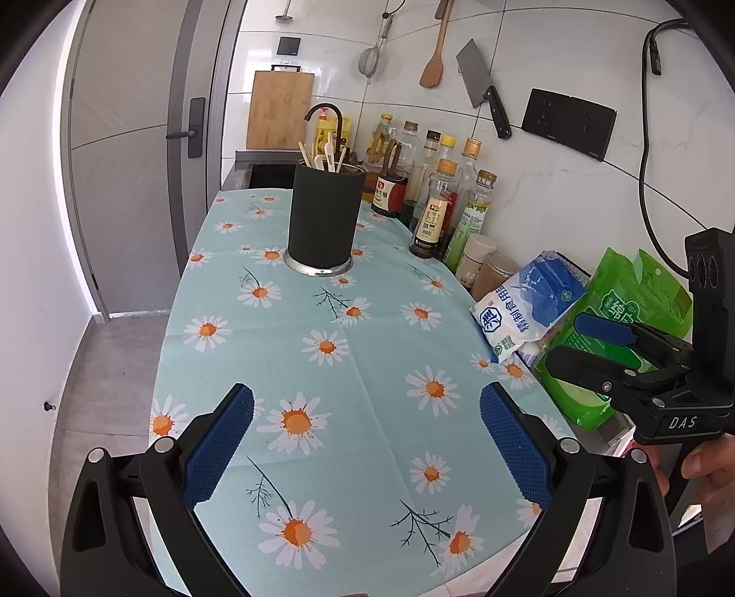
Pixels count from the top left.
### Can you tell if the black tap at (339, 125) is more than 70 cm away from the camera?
Yep

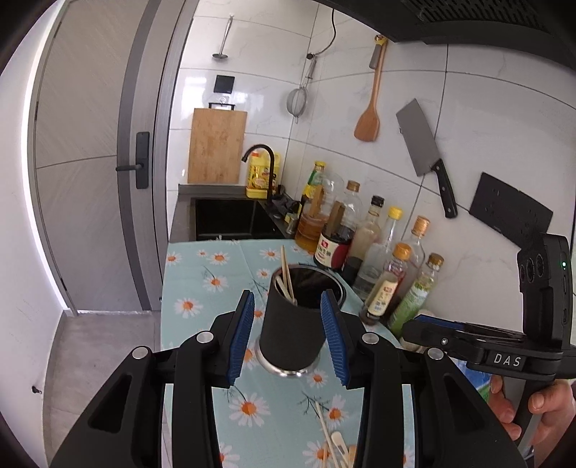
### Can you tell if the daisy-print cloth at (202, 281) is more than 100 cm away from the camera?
Nope

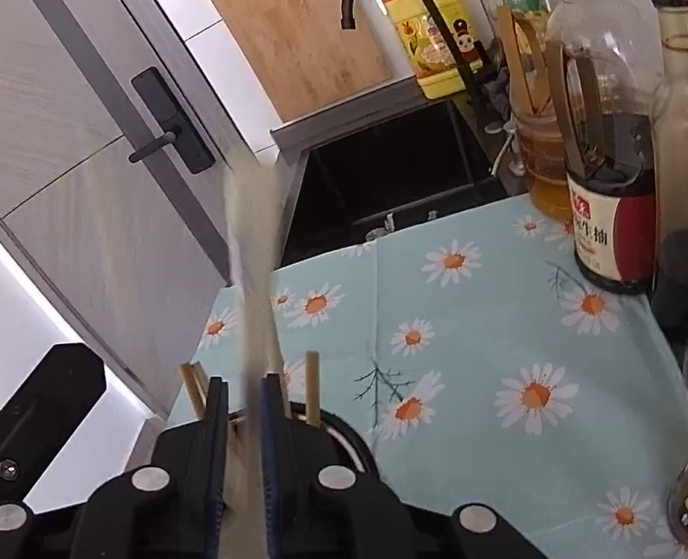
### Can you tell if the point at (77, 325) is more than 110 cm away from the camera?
Yep

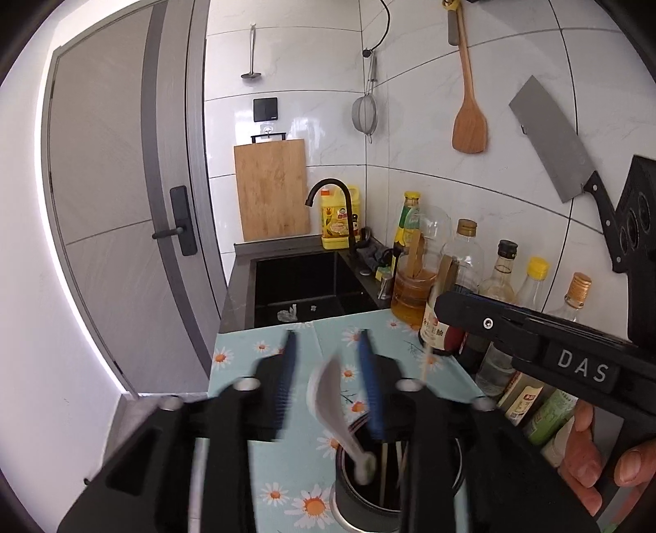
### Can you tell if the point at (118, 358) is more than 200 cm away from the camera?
Nope

